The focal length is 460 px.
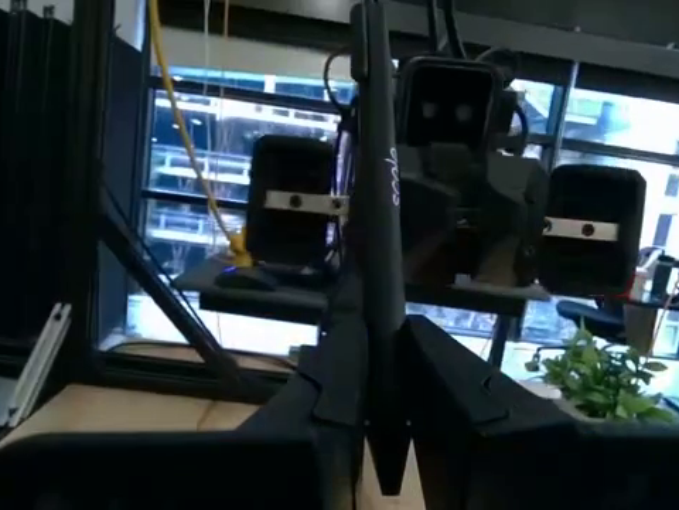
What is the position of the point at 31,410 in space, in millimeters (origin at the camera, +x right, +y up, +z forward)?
(-353, -178, 525)

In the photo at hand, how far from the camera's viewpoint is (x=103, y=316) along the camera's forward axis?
0.627m

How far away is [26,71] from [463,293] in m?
2.333

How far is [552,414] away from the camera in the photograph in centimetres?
6.1

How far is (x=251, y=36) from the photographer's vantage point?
3.100 meters

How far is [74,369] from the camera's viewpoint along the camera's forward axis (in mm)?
596

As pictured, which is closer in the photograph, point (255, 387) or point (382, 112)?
point (382, 112)

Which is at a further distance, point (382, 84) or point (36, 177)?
point (36, 177)

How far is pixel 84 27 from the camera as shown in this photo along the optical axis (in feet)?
1.753

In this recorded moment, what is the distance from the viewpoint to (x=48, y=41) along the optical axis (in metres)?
2.188

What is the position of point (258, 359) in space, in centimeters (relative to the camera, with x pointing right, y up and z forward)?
(-13.0, -16.6, 73.7)

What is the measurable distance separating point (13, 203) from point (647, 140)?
413.5 centimetres

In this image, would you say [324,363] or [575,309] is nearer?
[324,363]

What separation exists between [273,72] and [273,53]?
0.422 feet

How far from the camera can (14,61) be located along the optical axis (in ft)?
6.943

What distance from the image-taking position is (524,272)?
0.665 ft

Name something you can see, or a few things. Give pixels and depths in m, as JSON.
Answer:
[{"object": "black pen", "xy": [372, 242], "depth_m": 0.105}]

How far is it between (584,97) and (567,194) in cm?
377.9
